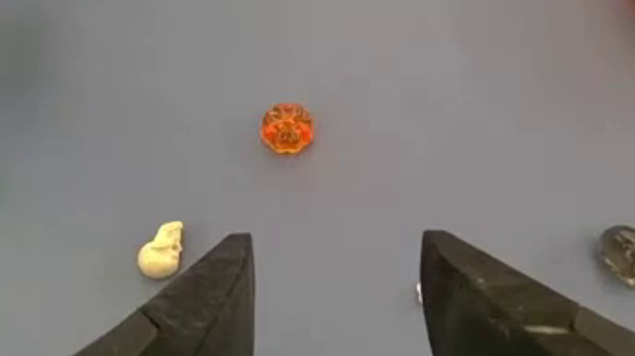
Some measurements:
Question: To drag the dark skull at column 628, row 253 toward the centre of the photo, which way should it be pulled, left or right?
Answer: Left.

Question: Suppose a gust pushed the cream skull at column 163, row 251 rightward in the camera's view. Would that bring it nearer to the dark skull at column 628, row 253 side to side?
Answer: Yes.

Question: Would you disagree or agree with calling it a mistake to say the cream skull at column 163, row 251 is left of the gripper from the camera's view?
Answer: Disagree.

